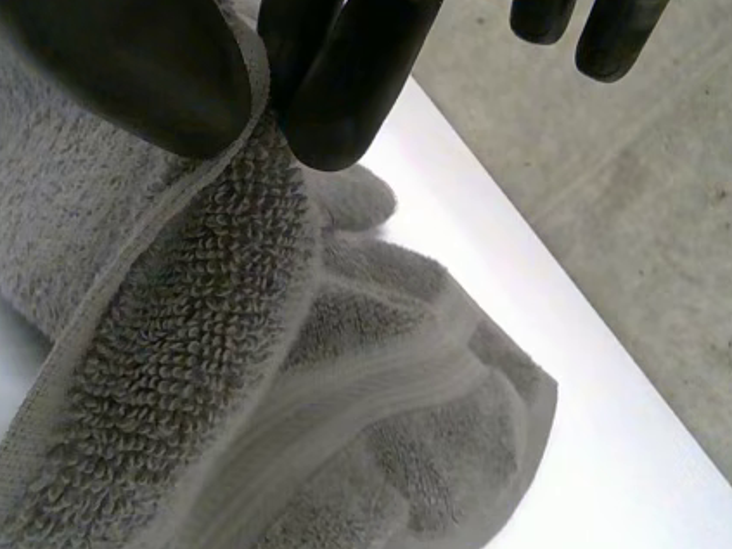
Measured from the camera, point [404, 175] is 60 cm away.
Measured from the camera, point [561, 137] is 69 cm away.
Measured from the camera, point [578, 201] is 68 cm away.
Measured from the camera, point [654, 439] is 57 cm away.
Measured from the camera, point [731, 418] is 60 cm away.
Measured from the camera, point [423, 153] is 66 cm away.
